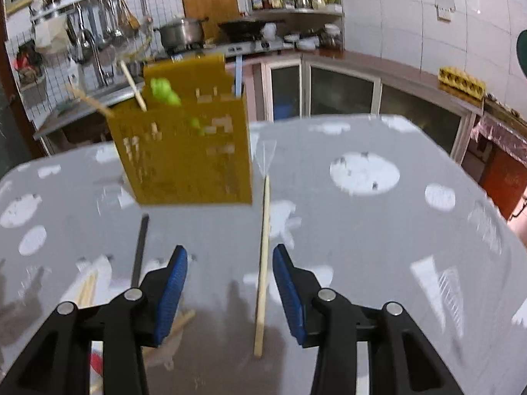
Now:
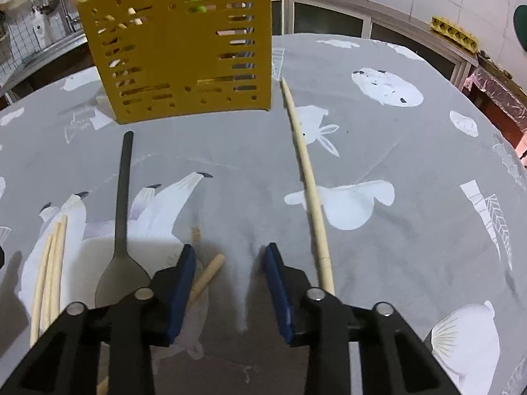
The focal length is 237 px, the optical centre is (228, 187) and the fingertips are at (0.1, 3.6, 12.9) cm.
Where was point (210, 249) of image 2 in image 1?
[188, 307]
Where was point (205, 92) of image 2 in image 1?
[201, 190]
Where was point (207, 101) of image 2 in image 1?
[203, 197]
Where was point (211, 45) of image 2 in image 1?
[204, 159]
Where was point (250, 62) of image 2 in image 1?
[233, 172]
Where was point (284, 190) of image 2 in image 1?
[244, 273]
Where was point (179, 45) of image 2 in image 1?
[181, 157]
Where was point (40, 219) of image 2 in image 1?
[76, 268]
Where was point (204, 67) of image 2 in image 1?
[200, 174]
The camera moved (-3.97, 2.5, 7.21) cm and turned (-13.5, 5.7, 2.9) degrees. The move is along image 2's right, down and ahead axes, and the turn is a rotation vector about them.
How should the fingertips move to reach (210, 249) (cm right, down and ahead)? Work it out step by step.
Match in image 1: (188, 307)
Lens distortion: too large to triangulate
Depth by eye: about 12.8 cm
Right of the camera = (x - centre x) * depth / focal length = (210 - 228) * 12.8 / 237 = -1.0 cm
Down from the camera = (y - centre y) * depth / focal length = (249 - 187) * 12.8 / 237 = 3.3 cm
Offset = (right, down, depth) - fingertips = (-1.0, 3.3, 12.8) - (0.1, 3.6, 12.9) = (-1.1, -0.3, -0.1) cm
Between the fingers? yes
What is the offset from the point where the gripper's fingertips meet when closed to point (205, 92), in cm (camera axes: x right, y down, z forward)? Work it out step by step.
Match in image 1: (201, 190)
Lens distortion: too large to triangulate
Depth by eye: about 19.4 cm
Right of the camera: about -2.0 cm
Down from the camera: about -8.3 cm
Offset = (right, down, depth) - fingertips = (-2.0, -8.3, 19.4) - (0.1, 3.6, 12.9) = (-2.1, -11.9, 6.5) cm
Between the fingers? no
